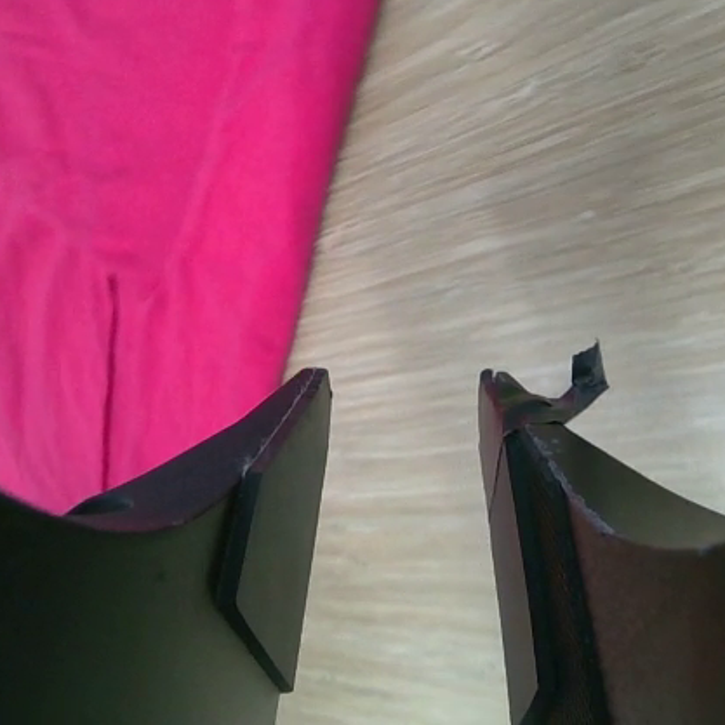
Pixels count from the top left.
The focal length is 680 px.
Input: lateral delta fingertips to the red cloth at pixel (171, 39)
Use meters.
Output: 0.093 metres left, approximately.
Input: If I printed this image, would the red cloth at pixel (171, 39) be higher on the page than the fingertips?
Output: Yes.
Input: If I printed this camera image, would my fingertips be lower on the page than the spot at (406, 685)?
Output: No.
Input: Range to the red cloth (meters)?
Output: It's about 0.263 metres away.
